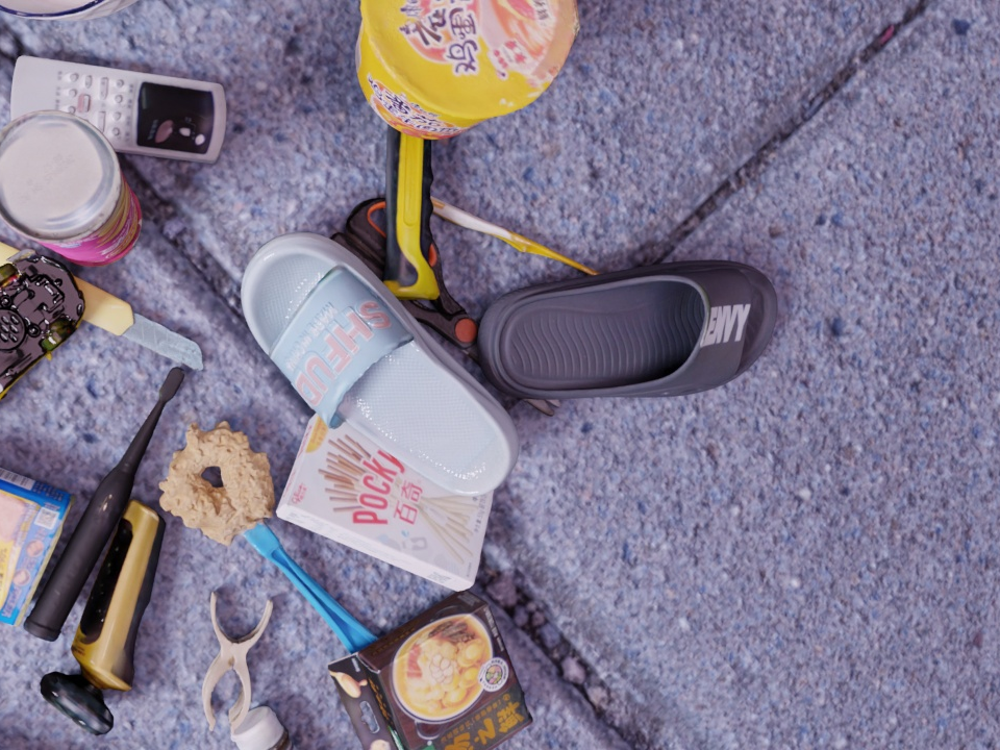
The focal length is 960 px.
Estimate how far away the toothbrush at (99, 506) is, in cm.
69.1
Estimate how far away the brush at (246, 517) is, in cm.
72.8
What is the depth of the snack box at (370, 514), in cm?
72.5
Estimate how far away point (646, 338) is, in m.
0.697
